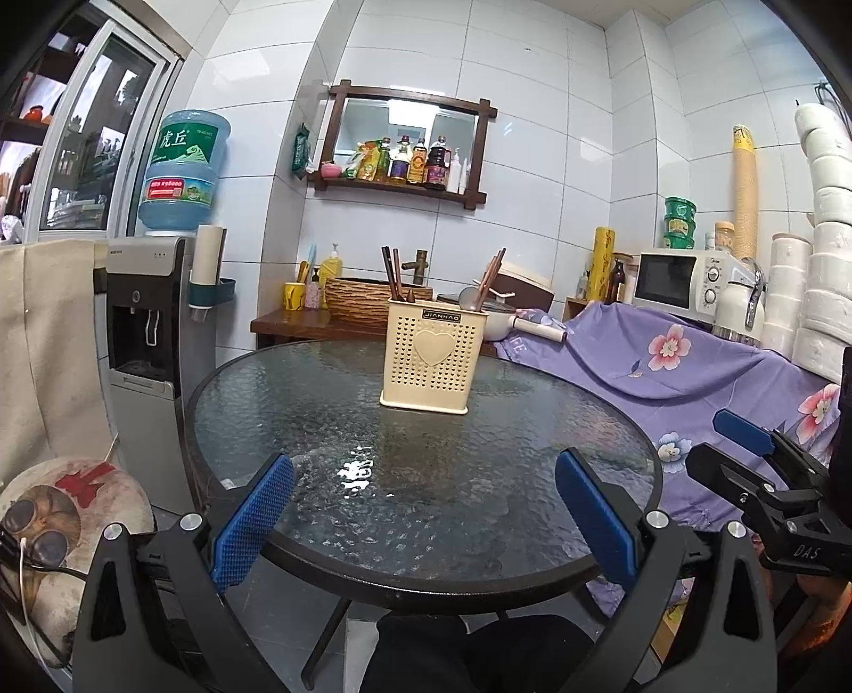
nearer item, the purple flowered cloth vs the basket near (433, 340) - The basket.
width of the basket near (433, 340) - 132mm.
